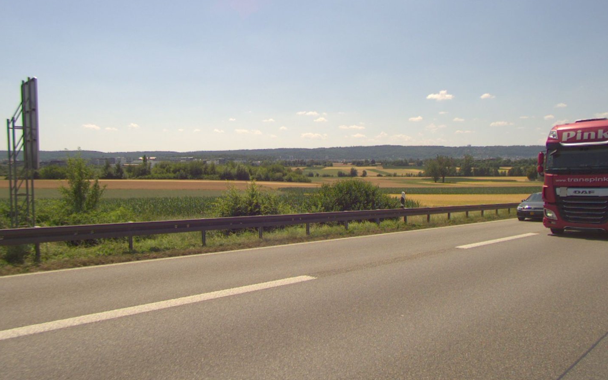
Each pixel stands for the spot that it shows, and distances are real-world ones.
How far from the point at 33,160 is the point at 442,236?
11727 mm

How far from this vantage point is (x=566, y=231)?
16116 mm

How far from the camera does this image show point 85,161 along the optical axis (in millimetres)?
12998

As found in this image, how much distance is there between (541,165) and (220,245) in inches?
471

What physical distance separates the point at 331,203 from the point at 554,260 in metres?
11.6

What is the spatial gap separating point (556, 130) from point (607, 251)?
19.8 ft

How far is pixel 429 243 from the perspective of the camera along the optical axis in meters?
12.2

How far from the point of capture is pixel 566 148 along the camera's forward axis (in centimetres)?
1540

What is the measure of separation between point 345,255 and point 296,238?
10.1 feet

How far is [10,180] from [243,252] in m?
5.64

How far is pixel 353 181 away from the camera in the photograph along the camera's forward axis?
21.7 metres

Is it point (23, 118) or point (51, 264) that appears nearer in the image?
point (51, 264)

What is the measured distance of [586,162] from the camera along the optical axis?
1650 cm

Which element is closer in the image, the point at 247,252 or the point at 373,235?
the point at 247,252

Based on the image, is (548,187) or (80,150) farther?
(548,187)

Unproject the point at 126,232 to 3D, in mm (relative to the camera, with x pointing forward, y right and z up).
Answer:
(9153, -3960, -915)

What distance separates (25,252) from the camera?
8.20m

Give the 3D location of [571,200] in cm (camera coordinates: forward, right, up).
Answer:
(1506, 890, -34)

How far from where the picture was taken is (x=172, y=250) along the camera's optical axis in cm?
958

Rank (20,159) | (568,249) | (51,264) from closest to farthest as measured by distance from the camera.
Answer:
(51,264), (20,159), (568,249)

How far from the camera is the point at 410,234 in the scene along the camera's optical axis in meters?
14.6

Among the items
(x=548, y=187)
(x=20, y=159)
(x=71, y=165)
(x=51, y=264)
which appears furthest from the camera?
(x=548, y=187)

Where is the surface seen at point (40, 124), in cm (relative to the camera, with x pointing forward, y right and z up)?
(897, -588, 141)
